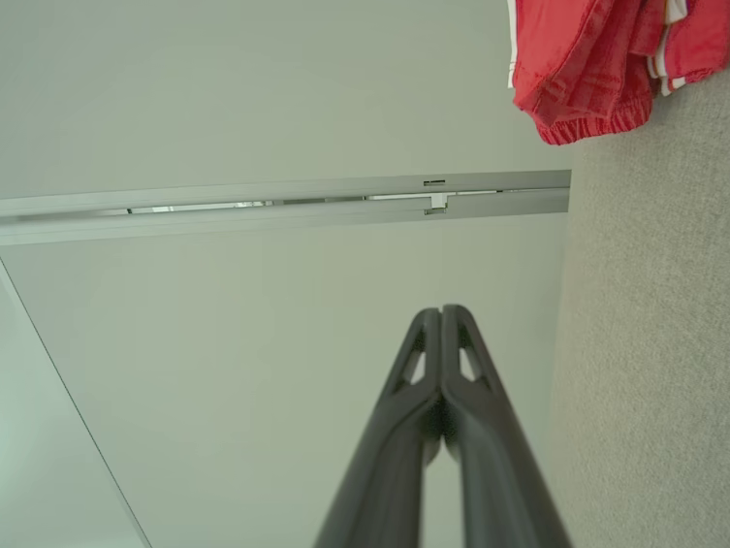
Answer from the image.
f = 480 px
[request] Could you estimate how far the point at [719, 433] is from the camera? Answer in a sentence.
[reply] I'd say 16.3 cm.
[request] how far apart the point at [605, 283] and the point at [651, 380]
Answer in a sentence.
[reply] I get 5.8 cm.
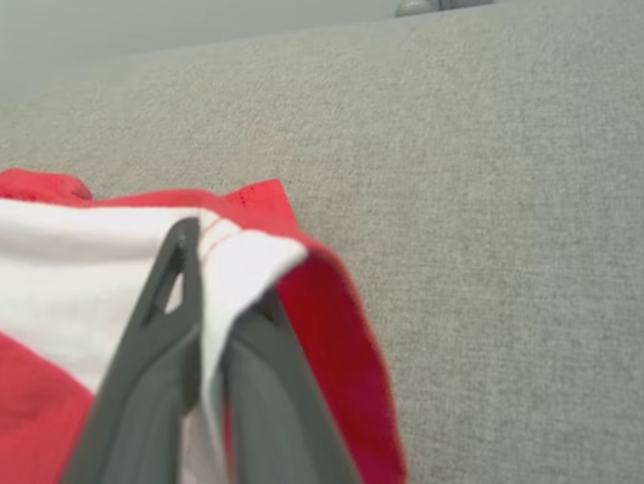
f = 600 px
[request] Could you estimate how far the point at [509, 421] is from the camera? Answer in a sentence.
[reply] I'd say 18.6 cm.
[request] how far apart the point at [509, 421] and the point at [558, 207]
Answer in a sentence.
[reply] I get 8.4 cm.
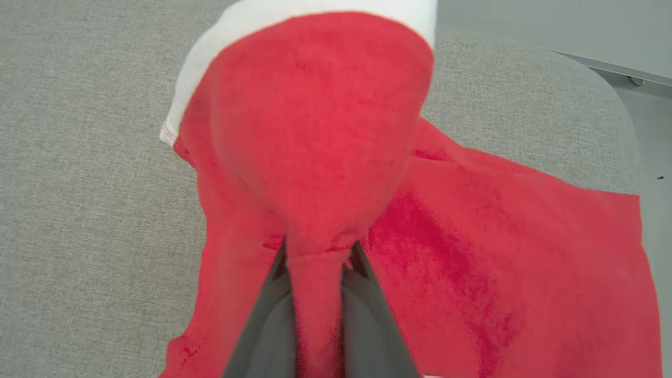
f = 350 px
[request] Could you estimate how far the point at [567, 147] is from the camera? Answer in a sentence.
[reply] I'd say 27.5 cm.
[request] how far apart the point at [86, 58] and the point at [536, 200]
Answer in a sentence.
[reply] I get 32.6 cm.
